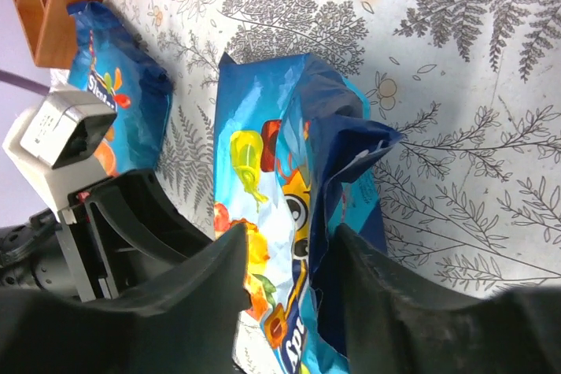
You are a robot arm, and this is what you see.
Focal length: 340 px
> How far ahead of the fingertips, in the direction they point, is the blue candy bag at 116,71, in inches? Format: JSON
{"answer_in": 7.8}
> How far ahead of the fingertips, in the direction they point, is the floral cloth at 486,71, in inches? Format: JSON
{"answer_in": 2.2}
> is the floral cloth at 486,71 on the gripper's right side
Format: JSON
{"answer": true}
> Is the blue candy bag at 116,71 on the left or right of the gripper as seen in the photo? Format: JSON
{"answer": "left"}
